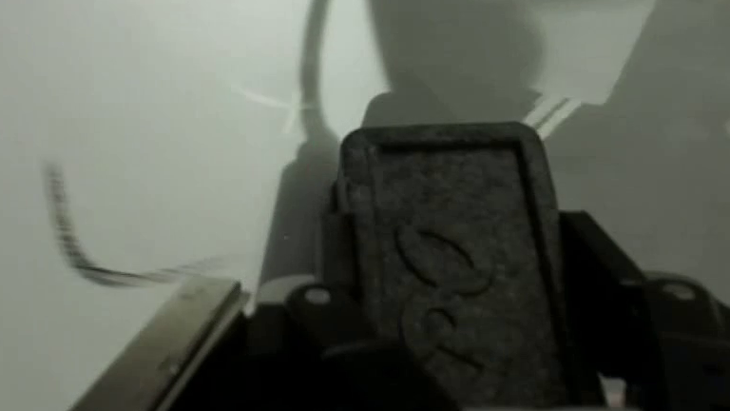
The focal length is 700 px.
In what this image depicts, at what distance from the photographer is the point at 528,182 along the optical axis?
0.549ft

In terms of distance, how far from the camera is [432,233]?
0.524 feet

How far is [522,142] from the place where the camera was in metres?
0.172

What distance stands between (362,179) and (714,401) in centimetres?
9.0

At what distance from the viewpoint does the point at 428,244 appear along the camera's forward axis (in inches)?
6.24

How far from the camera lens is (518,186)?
0.553ft

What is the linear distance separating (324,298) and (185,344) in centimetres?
2.7

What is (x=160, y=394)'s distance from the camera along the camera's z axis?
95mm

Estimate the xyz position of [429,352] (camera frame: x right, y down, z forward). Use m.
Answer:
(0.013, 0.030, 0.145)

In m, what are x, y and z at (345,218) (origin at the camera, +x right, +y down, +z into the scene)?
(-0.004, 0.003, 0.156)

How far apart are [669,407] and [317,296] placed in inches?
2.28

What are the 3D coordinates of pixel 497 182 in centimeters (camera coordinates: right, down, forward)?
(3.2, -0.6, 16.8)

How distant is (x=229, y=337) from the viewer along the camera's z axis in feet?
0.368

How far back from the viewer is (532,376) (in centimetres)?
14.4

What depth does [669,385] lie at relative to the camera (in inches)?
3.75

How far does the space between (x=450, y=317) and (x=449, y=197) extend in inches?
1.17

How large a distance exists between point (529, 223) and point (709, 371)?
6.8 centimetres

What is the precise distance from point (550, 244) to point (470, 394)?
0.130ft
